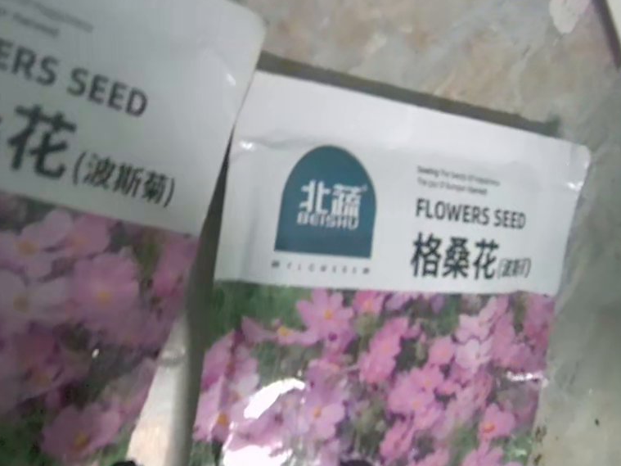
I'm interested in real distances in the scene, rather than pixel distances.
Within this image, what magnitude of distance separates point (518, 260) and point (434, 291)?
0.113ft

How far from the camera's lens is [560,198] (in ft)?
0.593

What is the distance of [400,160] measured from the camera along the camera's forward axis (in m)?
0.140

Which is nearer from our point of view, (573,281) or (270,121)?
(270,121)

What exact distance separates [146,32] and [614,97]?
15.5 cm

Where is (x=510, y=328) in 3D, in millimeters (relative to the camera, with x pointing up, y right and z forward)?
(-26, 58, 178)

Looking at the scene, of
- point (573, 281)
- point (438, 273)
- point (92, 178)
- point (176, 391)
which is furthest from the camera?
point (573, 281)

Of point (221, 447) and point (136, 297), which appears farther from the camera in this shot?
point (221, 447)

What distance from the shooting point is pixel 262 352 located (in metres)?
0.131

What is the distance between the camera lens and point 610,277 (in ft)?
0.685

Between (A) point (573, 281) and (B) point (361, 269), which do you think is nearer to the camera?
(B) point (361, 269)

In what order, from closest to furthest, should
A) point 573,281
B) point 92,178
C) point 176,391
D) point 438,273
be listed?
1. point 92,178
2. point 176,391
3. point 438,273
4. point 573,281

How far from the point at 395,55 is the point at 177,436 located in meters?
0.098

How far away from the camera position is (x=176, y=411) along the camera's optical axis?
0.409 ft

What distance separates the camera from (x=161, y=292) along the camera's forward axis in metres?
0.113

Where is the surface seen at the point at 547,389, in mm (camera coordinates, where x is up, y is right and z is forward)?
(-47, 77, 203)

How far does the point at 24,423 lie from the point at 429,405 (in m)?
0.105

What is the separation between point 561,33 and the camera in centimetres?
16.6

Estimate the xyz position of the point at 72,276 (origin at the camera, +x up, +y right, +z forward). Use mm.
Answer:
(-8, -46, 101)

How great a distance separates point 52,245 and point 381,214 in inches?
3.06

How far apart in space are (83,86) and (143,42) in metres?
0.014

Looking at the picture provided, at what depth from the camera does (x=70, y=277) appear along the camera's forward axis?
101 mm

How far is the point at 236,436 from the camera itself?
5.24 inches
